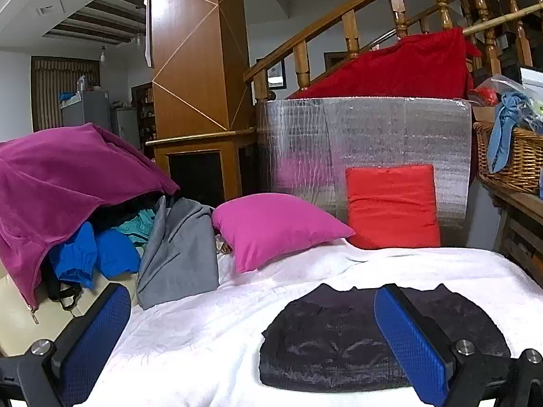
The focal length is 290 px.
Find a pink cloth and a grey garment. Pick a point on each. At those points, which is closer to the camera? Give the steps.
Pink cloth: at (43, 182), depth ≈ 59.9 cm
Grey garment: at (178, 261), depth ≈ 91.0 cm
Depths: 59.9 < 91.0
Closer: pink cloth
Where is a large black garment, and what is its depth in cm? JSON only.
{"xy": [325, 343], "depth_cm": 51.0}
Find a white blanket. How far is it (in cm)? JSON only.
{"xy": [178, 388], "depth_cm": 49.1}
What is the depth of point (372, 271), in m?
0.874
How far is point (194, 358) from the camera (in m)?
0.574
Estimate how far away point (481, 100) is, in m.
0.778
